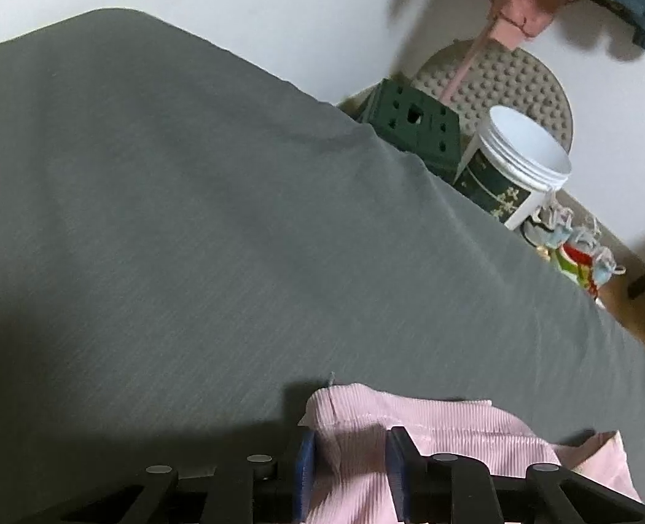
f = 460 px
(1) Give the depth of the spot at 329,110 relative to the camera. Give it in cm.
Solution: Roughly 30.1 centimetres.
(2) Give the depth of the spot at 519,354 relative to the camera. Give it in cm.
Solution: Roughly 22.6 centimetres.
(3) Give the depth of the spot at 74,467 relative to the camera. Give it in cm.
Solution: Roughly 12.9 centimetres.
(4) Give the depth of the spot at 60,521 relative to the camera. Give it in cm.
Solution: Roughly 6.5 centimetres.
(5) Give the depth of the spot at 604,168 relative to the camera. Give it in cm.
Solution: Roughly 118.7 centimetres.
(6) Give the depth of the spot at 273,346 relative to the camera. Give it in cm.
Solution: Roughly 18.4 centimetres.
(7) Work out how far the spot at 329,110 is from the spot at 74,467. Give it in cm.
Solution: Roughly 25.6 centimetres in a straight line.
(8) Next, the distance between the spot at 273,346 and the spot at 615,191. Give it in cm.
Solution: Around 138.5 centimetres, point to point.
